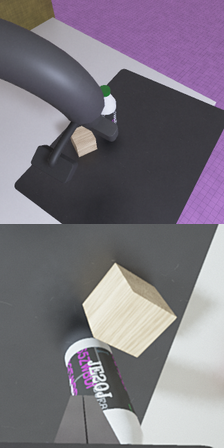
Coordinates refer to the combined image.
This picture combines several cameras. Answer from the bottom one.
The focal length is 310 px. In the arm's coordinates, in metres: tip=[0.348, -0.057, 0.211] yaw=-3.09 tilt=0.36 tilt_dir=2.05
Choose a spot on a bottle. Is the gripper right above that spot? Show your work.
Bottle: at (104, 383)
Going straight down, the gripper lands at: (53, 278)
Error right in the image ≈ 0.041 m
Error up in the image ≈ -0.081 m
Image right, in the arm's axes = (cos(yaw), sin(yaw)) = (cos(-3.09), sin(-3.09)) = (-0.999, -0.052)
Image up, in the arm's axes = (-sin(yaw), cos(yaw)) = (0.052, -0.999)
Move = error right · image right + error up · image up = 0.041 · (-0.999, -0.052) + (-0.081) · (0.052, -0.999) = (-0.045, 0.079) m
Target = tip + move = (0.348, -0.057) + (-0.045, 0.079) = (0.303, 0.022) m
Distance to move = √((-0.045)² + 0.079²) = 0.091 m
Lined up (within 0.02 m)? 0.091 ≥ 0.02, so no
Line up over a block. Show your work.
Block: at (127, 311)
Going straight down, the gripper lands at: (53, 278)
Error right in the image ≈ 0.059 m
Error up in the image ≈ -0.008 m
Image right, in the arm's axes = (cos(yaw), sin(yaw)) = (cos(-3.09), sin(-3.09)) = (-0.999, -0.052)
Image up, in the arm's axes = (-sin(yaw), cos(yaw)) = (0.052, -0.999)
Move = error right · image right + error up · image up = 0.059 · (-0.999, -0.052) + (-0.008) · (0.052, -0.999) = (-0.059, 0.005) m
Target = tip + move = (0.348, -0.057) + (-0.059, 0.005) = (0.289, -0.052) m
Distance to move = √((-0.059)² + 0.005²) = 0.059 m
Lined up before moving (within 0.02 m)? 0.059 ≥ 0.02, so no
